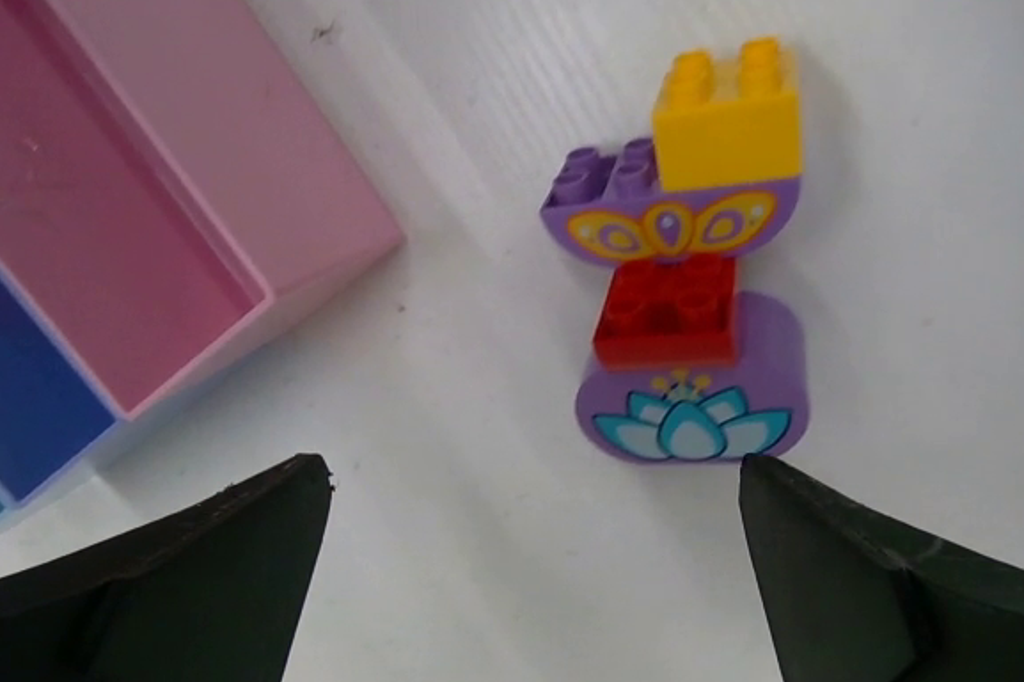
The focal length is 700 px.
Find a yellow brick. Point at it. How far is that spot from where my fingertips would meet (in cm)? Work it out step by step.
Where the fingertips would meet: at (527, 471), depth ≈ 14.9 cm
Yellow brick: at (724, 114), depth ≈ 14.7 cm
Forward = object depth − fingertip depth = 14.7 − 14.9 = -0.2 cm
Right of the fingertips ≈ 4.2 cm
Down from the fingertips ≈ -7.6 cm
Distance = √(forward² + right² + down²) = √((-0.2)² + 4.2² + (-7.6)²) = 8.7 cm
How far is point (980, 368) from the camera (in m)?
0.194
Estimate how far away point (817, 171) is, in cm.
18.6
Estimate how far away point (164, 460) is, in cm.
30.8
